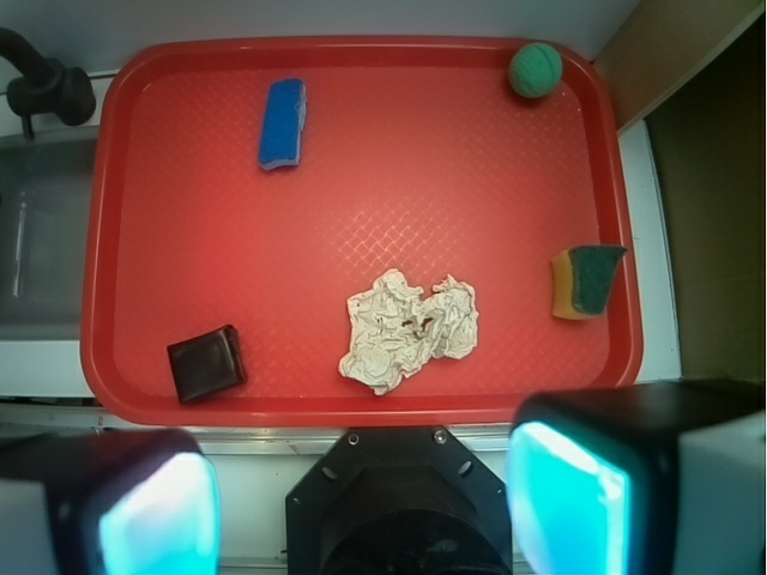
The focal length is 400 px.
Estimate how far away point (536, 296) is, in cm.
27.9
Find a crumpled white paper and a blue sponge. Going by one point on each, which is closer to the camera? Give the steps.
Crumpled white paper: at (408, 331), depth ≈ 26.0 cm
Blue sponge: at (283, 123), depth ≈ 28.7 cm
Compare the depths: 26.0 < 28.7
Closer to the camera: crumpled white paper
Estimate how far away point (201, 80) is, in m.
0.300
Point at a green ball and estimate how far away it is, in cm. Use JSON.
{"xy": [536, 71], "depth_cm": 28.2}
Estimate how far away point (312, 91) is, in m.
0.298
